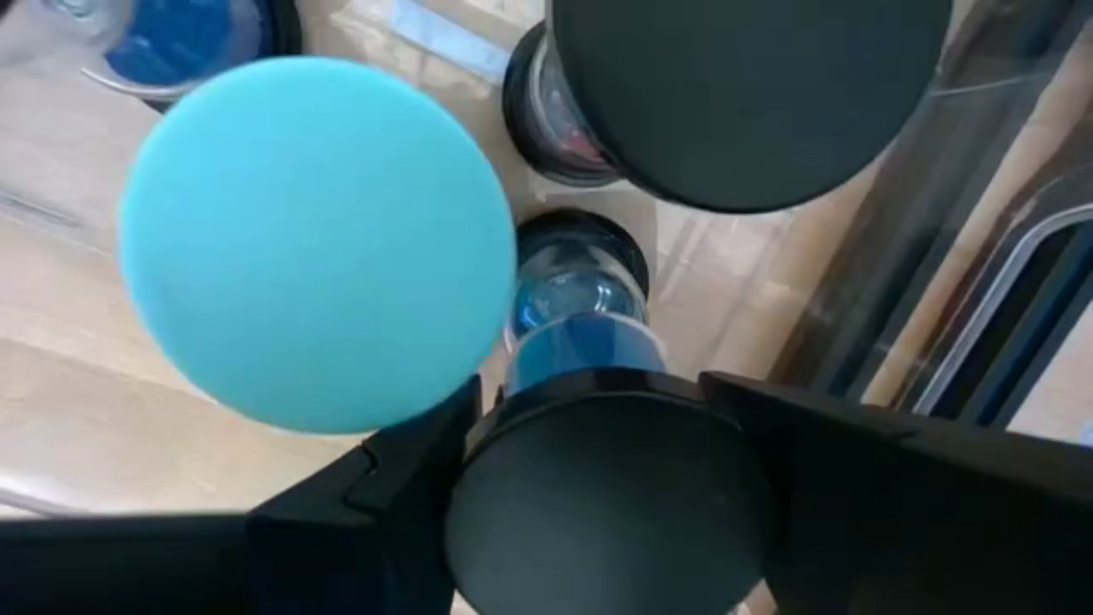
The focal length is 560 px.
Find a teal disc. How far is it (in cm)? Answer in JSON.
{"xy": [320, 243], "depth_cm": 6.1}
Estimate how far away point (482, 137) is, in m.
0.16
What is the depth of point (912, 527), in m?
0.05
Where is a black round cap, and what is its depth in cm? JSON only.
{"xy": [602, 506], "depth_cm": 7.0}
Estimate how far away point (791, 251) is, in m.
0.18
